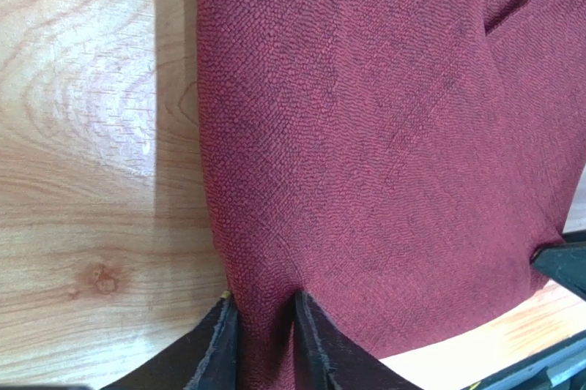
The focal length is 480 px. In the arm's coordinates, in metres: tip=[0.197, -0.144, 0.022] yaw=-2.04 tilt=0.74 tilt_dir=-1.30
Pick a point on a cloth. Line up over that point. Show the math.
Cloth: pixel (406, 90)
Spot straight below the gripper: (266, 302)
Gap right in the picture ≈ 0.067 m
Gap up in the picture ≈ 0.060 m
Picture right, in the arm's axes = (cos(yaw), sin(yaw)) = (cos(-2.04), sin(-2.04)) = (-0.452, -0.892)
Picture up, in the arm's axes = (-sin(yaw), cos(yaw)) = (0.892, -0.452)
Move = gap right * picture right + gap up * picture up = 0.067 * (-0.452, -0.892) + 0.060 * (0.892, -0.452) = (0.023, -0.087) m
New position = tip + move = (0.197, -0.144) + (0.023, -0.087) = (0.220, -0.231) m
Length of the move = sqrt(0.023^2 + (-0.087)^2) = 0.090 m
Lined up to begin with (within 0.02 m)? 0.090 >= 0.02, so no
